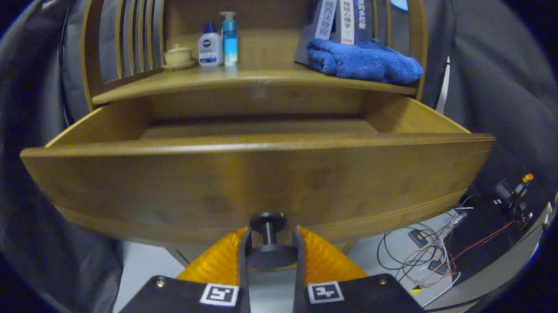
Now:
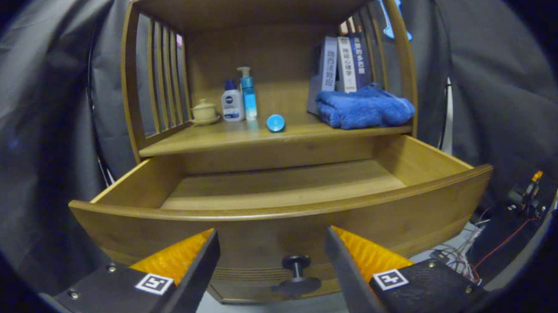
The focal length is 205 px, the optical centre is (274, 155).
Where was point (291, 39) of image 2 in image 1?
out of view
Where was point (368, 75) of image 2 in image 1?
[369, 32]
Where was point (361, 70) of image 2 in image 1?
[361, 25]
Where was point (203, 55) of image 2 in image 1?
[185, 4]
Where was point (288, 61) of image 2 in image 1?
[278, 10]
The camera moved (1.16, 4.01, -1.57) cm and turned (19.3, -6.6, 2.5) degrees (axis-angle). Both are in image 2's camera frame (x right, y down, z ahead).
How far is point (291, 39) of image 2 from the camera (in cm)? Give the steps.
Same point in image 1: out of view, so can't triangulate
Depth by eye ~ 57.9 cm
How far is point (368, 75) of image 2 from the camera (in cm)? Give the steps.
Same point in image 1: (369, 32)
Lens distortion: too large to triangulate
Depth by eye ~ 45.4 cm
